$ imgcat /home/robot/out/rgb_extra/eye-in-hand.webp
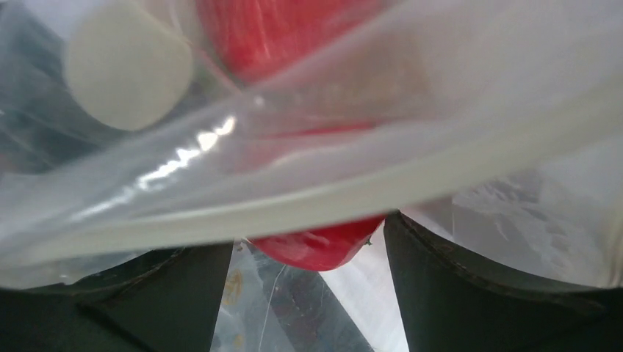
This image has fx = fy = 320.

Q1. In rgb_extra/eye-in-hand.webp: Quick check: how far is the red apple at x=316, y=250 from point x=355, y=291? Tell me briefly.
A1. Somewhere around 90 mm.

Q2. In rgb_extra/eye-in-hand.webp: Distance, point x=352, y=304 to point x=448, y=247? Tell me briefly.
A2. Best guess: 129 mm.

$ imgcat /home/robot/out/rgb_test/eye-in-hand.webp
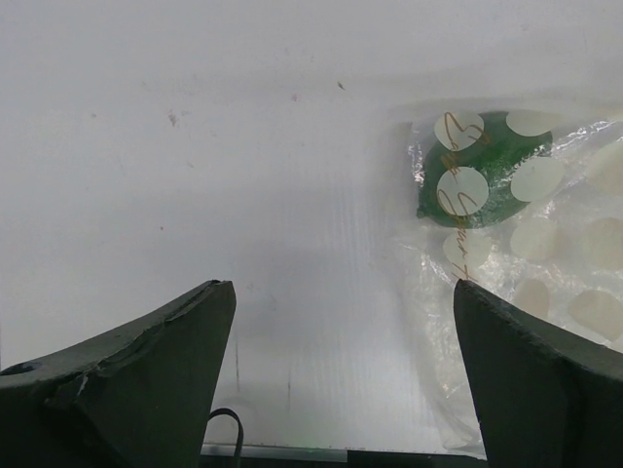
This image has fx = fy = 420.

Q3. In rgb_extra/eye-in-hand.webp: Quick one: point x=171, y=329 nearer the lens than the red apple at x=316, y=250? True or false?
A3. true

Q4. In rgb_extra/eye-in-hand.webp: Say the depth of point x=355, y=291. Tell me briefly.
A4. 200 mm, roughly.

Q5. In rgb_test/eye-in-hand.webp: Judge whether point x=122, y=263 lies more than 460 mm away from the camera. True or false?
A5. false

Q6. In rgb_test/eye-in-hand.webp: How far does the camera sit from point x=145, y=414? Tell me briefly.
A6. Estimated at 89 mm.

